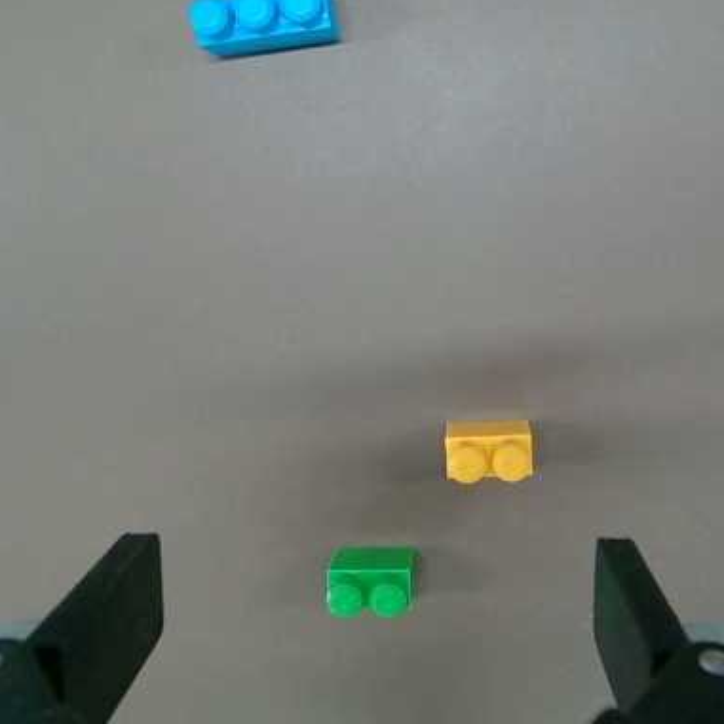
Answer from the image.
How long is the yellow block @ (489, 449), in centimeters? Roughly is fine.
roughly 6 centimeters
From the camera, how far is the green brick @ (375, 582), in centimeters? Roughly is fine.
roughly 54 centimeters
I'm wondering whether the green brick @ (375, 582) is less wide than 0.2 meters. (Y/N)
Y
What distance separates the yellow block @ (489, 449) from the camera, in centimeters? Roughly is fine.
roughly 54 centimeters
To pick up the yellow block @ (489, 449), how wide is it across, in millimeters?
roughly 43 millimeters
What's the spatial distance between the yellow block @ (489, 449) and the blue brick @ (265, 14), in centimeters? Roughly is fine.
roughly 34 centimeters
